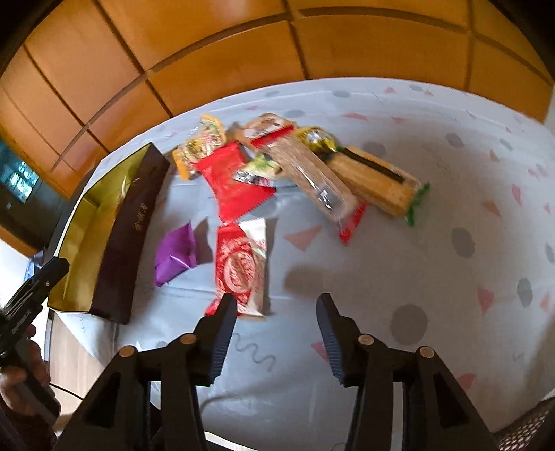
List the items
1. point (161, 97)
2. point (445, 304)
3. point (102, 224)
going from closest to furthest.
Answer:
point (445, 304) → point (102, 224) → point (161, 97)

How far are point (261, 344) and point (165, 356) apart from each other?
92 millimetres

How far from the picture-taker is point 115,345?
18.3 centimetres

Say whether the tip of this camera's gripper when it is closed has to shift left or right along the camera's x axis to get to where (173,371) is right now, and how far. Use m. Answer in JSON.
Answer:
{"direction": "left", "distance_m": 0.039}

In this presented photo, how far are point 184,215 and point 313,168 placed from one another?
16.2 centimetres

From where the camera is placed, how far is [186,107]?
444mm

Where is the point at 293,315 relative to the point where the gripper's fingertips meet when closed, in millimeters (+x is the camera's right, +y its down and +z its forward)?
(12, 18, 24)

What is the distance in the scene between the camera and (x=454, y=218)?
0.496 ft

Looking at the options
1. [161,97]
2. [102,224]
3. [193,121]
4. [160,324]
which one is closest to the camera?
[160,324]

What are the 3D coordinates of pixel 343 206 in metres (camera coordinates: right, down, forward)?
(0.054, -0.029, 0.161)

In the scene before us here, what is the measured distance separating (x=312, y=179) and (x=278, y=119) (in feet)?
0.438

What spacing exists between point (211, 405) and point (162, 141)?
47.0 centimetres

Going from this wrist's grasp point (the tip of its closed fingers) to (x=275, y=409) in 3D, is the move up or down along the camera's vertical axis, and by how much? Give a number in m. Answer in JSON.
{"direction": "down", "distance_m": 0.087}

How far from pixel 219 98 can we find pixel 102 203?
0.375m

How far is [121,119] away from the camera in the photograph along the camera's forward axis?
1.499 feet

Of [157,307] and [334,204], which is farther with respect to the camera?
[157,307]

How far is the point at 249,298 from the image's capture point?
0.154 metres

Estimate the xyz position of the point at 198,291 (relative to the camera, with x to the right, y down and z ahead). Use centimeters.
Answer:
(-7.1, 4.5, 18.5)

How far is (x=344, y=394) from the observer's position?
0.116 m

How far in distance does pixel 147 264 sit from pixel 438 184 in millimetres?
341

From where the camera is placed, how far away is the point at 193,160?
0.263 m

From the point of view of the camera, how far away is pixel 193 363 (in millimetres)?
72

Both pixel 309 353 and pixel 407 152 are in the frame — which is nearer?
pixel 309 353

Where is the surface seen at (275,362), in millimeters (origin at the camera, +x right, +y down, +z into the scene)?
(0, 88, 140)

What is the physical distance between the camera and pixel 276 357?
0.464 feet

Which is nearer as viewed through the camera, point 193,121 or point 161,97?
point 193,121

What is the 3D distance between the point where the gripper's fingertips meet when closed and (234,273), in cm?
5.0
